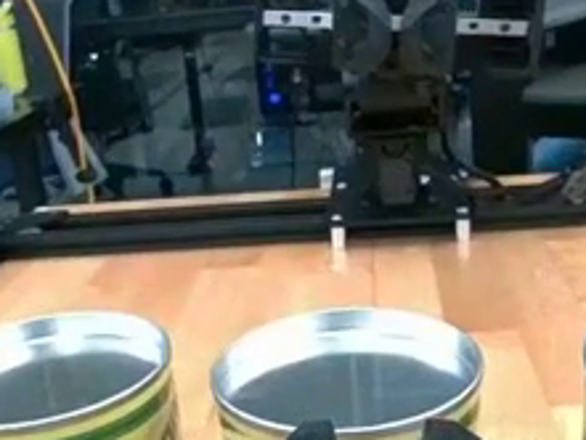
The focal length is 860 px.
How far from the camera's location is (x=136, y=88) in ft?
12.39

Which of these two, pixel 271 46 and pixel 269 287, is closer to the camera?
pixel 271 46

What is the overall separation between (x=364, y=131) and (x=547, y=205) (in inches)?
6.73

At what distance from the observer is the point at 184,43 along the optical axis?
375.3cm

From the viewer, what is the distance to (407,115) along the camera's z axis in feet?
2.40

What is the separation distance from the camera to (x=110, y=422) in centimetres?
20.6

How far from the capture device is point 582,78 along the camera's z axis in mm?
1042

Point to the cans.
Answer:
[348,414]

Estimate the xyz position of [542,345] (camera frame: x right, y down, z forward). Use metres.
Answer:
(0.156, 0.079, 0.531)

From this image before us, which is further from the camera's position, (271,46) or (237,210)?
(237,210)

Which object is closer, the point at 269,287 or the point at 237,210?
the point at 269,287

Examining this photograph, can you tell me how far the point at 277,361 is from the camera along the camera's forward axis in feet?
0.74

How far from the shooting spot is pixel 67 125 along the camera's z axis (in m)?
2.83

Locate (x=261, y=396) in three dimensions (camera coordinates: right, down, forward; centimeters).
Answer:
(-0.8, 4.5, 21.5)

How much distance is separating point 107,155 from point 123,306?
323.9 centimetres

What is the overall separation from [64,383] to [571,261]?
511 mm

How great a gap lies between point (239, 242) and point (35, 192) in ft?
6.01

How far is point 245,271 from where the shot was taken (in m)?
0.71
